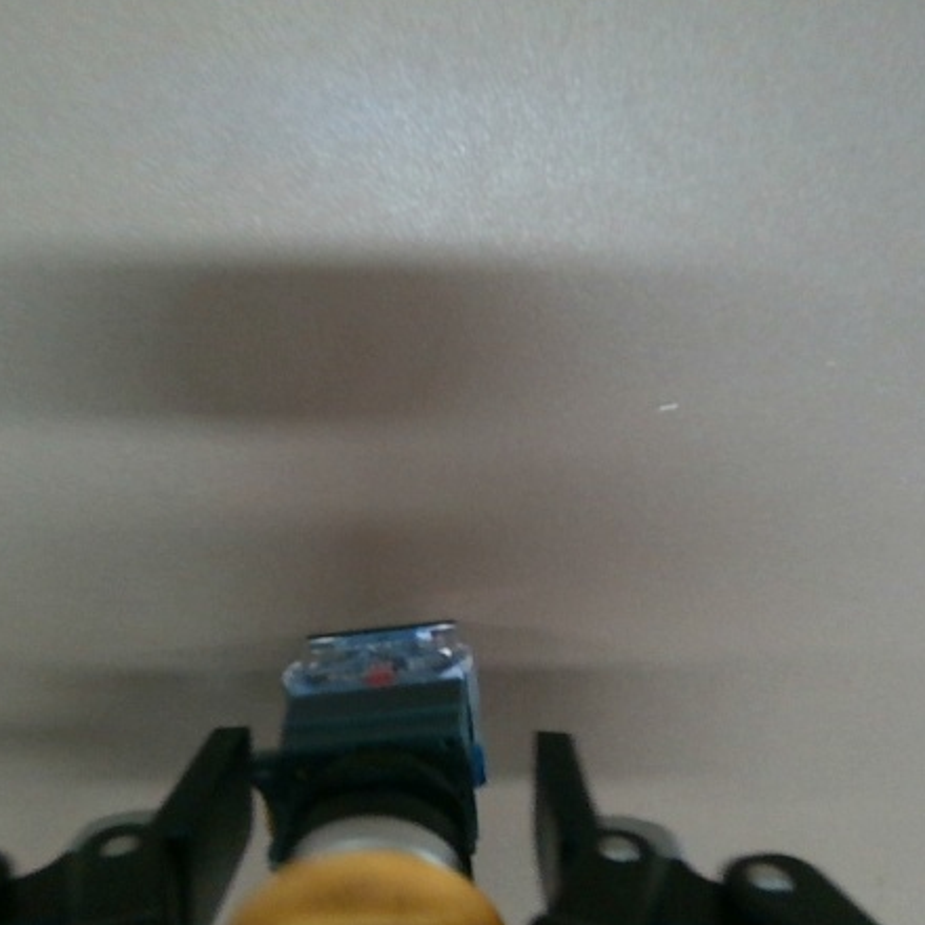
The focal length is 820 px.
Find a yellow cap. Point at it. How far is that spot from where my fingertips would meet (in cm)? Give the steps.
Where the fingertips would meet: at (397, 776), depth: about 16.4 cm
Yellow cap: at (354, 917), depth: about 9.8 cm
Forward = object depth - fingertip depth = 9.8 - 16.4 = -6.6 cm
Right of the fingertips: about -0.1 cm
Down from the fingertips: about -0.7 cm
Total distance = sqrt(forward^2 + right^2 + down^2) = sqrt((-6.6)^2 + (-0.1)^2 + (-0.7)^2) = 6.6 cm
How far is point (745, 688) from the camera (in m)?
0.18
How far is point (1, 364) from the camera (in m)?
0.15
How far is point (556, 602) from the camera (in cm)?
17.1
